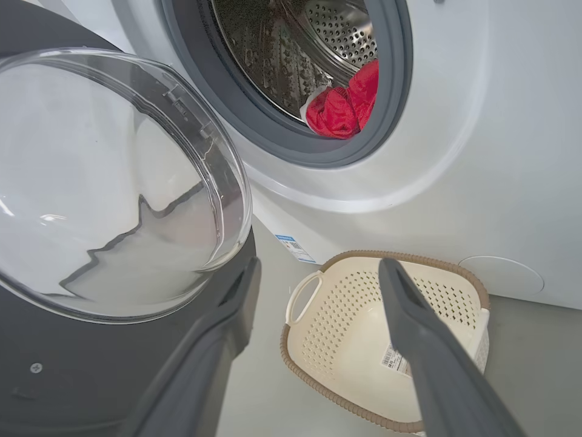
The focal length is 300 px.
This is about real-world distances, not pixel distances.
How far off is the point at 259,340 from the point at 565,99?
28.87 inches

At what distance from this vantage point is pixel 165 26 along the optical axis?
0.440 metres

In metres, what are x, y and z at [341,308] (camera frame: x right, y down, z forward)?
(0.105, 0.187, 0.597)

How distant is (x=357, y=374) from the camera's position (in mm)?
531

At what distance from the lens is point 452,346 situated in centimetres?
6.4

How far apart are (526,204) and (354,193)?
0.238 m

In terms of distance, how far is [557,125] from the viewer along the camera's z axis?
237 millimetres

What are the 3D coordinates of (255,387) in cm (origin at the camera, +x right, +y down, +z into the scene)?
(-8.2, 38.9, 65.8)

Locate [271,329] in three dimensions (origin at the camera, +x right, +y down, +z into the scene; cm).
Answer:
(-5.2, 29.0, 76.0)

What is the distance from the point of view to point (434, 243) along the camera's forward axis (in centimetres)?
44.3

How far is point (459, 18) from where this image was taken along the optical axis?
0.793 feet

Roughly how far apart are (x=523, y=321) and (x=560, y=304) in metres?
0.062

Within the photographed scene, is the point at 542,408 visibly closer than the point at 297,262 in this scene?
Yes

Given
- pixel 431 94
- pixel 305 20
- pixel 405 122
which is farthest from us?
pixel 305 20

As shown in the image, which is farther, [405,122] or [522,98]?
[405,122]

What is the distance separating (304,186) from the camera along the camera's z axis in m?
0.553

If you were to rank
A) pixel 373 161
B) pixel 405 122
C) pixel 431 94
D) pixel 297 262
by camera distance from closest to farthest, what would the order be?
pixel 431 94
pixel 405 122
pixel 373 161
pixel 297 262

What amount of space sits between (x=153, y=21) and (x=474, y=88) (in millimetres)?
431

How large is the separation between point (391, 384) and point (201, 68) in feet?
1.969

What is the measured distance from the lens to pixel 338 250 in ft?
2.100

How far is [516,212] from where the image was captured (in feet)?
1.057

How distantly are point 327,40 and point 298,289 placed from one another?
61.2 centimetres
